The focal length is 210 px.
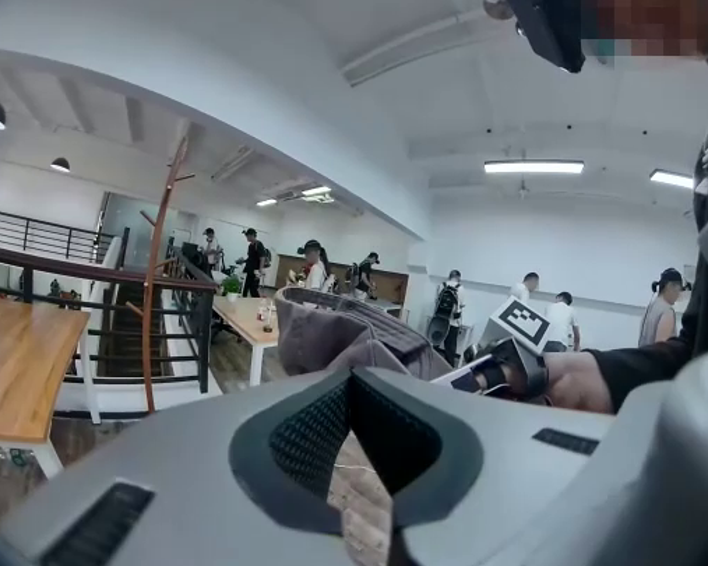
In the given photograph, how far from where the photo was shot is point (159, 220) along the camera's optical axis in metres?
0.649

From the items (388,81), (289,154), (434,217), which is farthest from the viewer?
(434,217)

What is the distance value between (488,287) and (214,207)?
273.53 inches

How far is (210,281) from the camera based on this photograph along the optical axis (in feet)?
4.765

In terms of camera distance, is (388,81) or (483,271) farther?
(483,271)

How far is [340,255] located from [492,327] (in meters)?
5.097

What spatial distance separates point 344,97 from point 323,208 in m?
3.841

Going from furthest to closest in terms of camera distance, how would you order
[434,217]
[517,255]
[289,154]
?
[434,217], [517,255], [289,154]

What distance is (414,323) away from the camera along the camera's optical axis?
13.167 ft

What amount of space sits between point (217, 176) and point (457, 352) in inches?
274.73

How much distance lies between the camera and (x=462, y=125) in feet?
7.021

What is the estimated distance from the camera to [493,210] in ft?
10.722

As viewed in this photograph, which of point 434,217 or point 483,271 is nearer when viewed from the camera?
point 483,271

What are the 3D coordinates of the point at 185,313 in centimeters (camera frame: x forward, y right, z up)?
(123.7, -117.3, -23.2)

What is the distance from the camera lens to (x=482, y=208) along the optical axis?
3376 millimetres

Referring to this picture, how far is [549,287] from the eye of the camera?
2766 millimetres

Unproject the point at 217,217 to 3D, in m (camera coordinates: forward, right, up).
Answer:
(5.194, -3.901, 1.823)

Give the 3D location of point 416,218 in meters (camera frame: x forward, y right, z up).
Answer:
(3.398, 1.072, 1.086)

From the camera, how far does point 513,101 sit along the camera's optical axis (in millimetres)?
1503

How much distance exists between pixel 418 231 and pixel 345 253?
83.27 inches

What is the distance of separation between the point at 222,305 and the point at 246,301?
12.63 inches

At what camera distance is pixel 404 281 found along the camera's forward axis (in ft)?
13.972

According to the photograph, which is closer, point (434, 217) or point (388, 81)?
point (388, 81)
